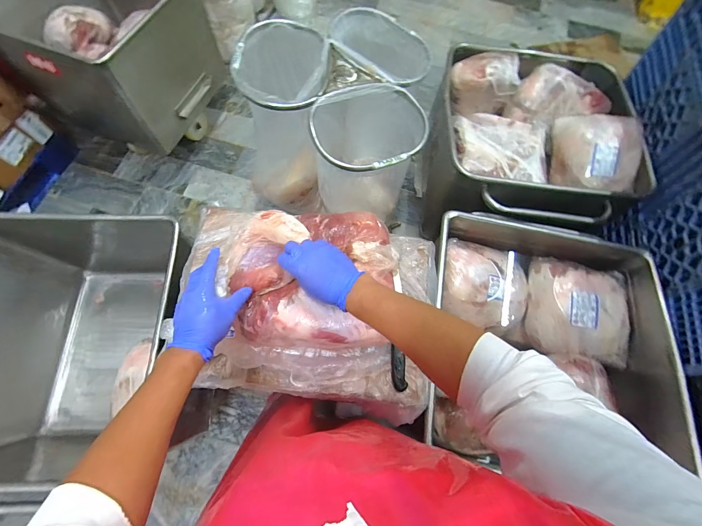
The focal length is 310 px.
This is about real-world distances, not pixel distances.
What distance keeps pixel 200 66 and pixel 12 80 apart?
72.3 cm

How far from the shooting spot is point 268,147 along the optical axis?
3.852 feet

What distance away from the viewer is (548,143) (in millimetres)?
1052

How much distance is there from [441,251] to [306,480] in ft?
2.345

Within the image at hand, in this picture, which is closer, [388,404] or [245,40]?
[388,404]

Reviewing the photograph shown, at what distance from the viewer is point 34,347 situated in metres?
1.070

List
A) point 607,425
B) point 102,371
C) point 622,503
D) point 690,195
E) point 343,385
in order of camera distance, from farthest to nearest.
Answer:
point 102,371
point 690,195
point 343,385
point 607,425
point 622,503

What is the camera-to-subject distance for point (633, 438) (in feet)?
0.781

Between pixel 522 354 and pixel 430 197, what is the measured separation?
39.80 inches

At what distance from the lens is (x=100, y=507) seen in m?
0.265

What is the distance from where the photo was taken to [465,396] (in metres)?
0.346

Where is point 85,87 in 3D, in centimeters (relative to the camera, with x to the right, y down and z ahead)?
(-120.3, -79.9, 139.9)

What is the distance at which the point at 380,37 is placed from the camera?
3.400ft

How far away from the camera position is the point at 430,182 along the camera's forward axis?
124.8 cm

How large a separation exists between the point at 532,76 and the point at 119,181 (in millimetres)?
1885

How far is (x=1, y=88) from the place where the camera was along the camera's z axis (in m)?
1.199

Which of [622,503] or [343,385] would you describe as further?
[343,385]

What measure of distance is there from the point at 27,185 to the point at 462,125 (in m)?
1.887

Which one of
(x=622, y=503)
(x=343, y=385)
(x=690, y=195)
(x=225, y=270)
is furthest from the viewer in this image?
(x=690, y=195)

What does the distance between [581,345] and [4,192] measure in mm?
2276

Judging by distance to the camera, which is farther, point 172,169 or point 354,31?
point 172,169

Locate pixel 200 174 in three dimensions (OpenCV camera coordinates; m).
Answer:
(-0.781, -0.459, 1.599)

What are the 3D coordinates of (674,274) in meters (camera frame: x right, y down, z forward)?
(0.898, 0.031, 0.853)
